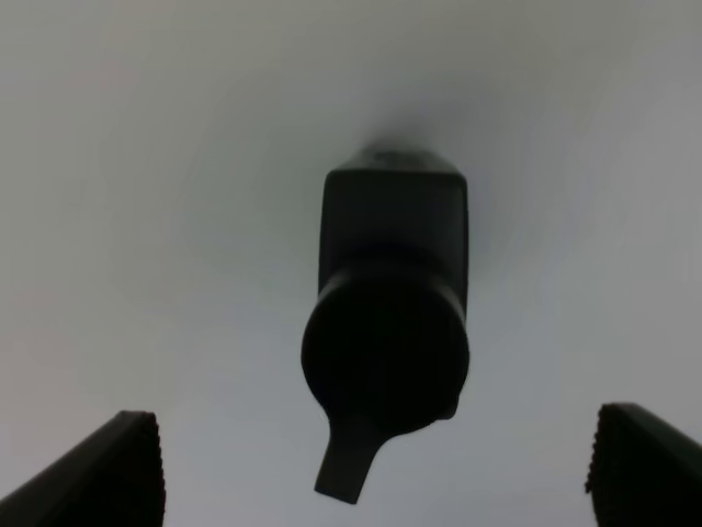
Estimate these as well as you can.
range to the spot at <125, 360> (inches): 11
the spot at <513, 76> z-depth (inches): 10
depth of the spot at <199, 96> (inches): 10
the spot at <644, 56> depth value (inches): 10
